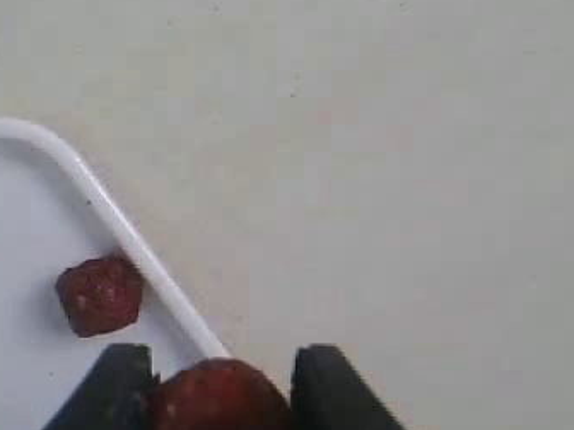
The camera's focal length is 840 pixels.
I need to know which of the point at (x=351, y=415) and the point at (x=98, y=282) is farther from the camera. The point at (x=98, y=282).
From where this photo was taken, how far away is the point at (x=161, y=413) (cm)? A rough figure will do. 11 centimetres.
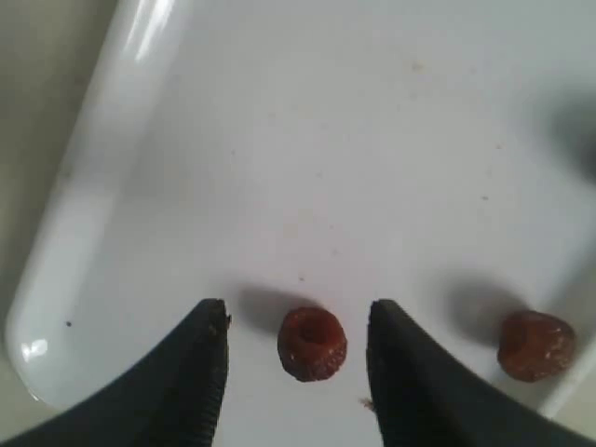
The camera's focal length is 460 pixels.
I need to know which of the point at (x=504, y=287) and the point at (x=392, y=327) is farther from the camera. The point at (x=504, y=287).
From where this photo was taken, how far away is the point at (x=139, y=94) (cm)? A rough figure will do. 16 centimetres.
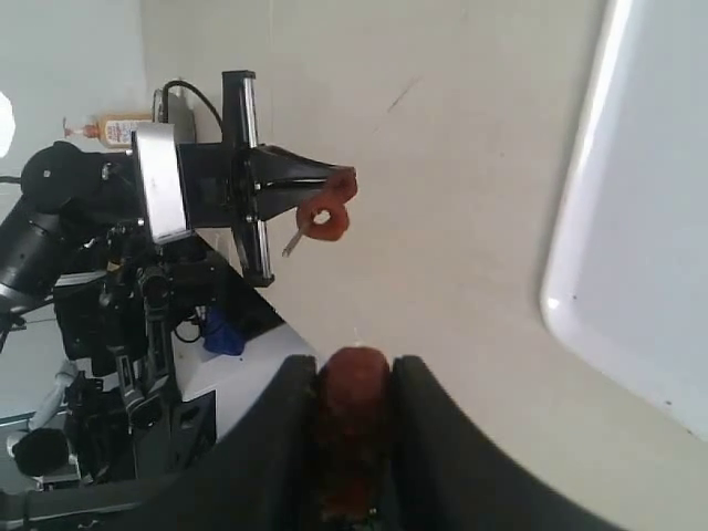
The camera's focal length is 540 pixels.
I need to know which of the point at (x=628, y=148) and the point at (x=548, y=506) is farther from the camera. The point at (x=628, y=148).
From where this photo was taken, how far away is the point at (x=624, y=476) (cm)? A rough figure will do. 35 centimetres.
